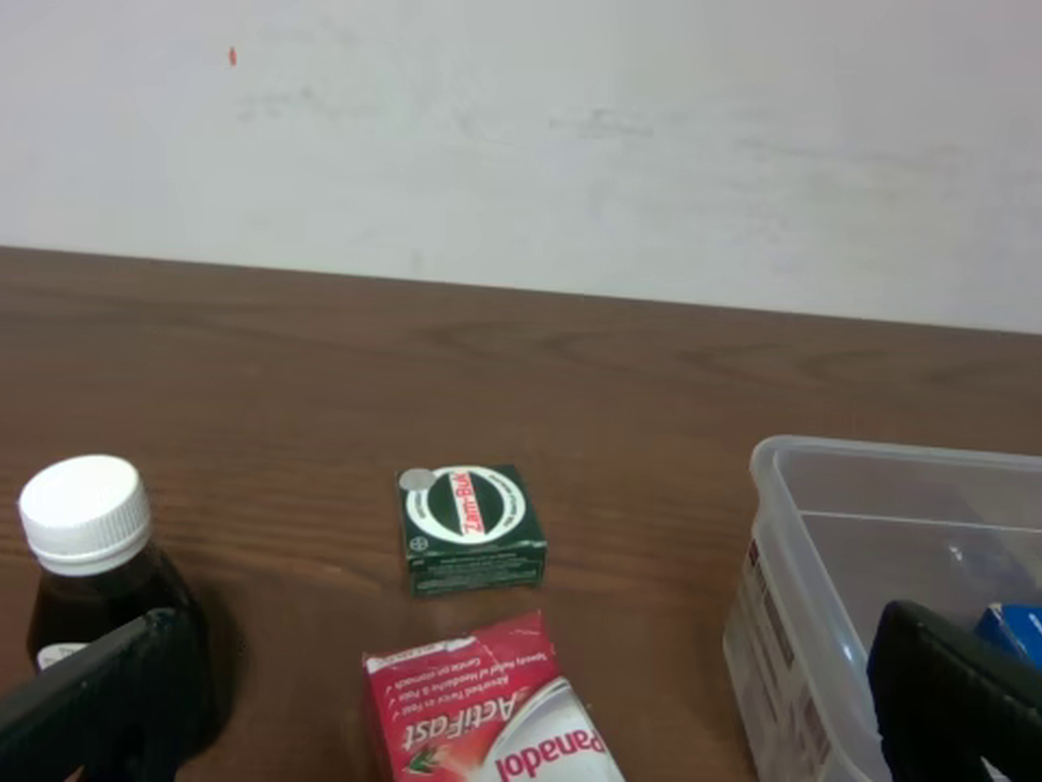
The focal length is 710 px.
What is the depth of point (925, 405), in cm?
51.3
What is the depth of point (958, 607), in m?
0.318
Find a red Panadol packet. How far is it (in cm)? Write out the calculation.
Position in the image: (483, 720)
Edge pixels: (383, 747), (577, 697)
Span in the image = √((577 - 383)² + (747 - 697)²) = 200 px
Physical span ≈ 6.5 cm
Distance = focal length × physical span / span in the image = 710 × 6.5 / 200 = 23.1 cm
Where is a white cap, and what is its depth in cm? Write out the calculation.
Position in the image: (83, 502)
Edge pixels: (67, 459), (104, 571)
Span in the image = √((104 - 67)² + (571 - 459)²) = 118 px
Physical span ≈ 3.4 cm
Distance = focal length × physical span / span in the image = 710 × 3.4 / 118 = 20.5 cm
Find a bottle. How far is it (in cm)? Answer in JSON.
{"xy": [111, 578], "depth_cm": 19.7}
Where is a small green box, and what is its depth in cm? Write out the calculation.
Position in the image: (474, 535)
Edge pixels: (402, 534), (538, 522)
Span in the image = √((538 - 402)² + (534 - 522)²) = 137 px
Physical span ≈ 6.3 cm
Distance = focal length × physical span / span in the image = 710 × 6.3 / 137 = 32.6 cm
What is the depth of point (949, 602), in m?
0.316
